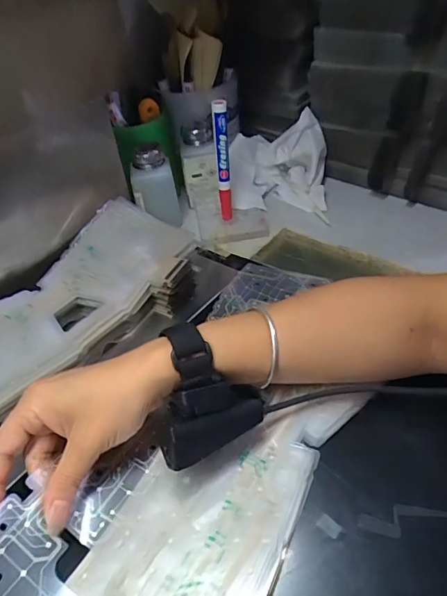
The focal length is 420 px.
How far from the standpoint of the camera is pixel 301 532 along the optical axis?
272 mm

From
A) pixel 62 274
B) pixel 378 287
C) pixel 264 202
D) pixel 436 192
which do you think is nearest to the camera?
pixel 378 287

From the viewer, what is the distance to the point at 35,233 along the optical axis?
0.460 metres

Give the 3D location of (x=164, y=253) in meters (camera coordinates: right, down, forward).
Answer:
(-0.065, -0.050, 0.470)

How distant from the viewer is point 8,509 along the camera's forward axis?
262mm

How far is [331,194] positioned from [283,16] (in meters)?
0.233

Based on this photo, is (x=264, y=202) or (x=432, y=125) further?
(x=264, y=202)

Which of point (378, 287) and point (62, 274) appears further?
point (62, 274)

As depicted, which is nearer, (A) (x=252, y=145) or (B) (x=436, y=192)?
(B) (x=436, y=192)

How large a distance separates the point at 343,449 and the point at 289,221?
0.316 m

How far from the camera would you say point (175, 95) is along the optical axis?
21.85 inches

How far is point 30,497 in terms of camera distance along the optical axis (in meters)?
0.271

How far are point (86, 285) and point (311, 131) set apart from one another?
13.75 inches

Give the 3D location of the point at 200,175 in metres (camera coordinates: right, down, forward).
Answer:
(-0.031, -0.162, 0.563)

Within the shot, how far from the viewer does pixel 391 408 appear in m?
0.338

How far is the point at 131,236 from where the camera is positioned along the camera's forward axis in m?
0.483

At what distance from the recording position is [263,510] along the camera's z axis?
0.901 ft

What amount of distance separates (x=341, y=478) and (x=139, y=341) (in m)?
0.222

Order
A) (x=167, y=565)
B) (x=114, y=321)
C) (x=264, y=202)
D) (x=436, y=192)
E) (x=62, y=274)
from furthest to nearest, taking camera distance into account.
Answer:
(x=264, y=202) → (x=436, y=192) → (x=62, y=274) → (x=114, y=321) → (x=167, y=565)

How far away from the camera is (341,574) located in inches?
10.03

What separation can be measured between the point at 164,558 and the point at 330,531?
0.346ft

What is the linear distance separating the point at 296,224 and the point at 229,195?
94 millimetres

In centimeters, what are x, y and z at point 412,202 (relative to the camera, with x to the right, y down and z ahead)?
(23.9, -12.0, 53.6)
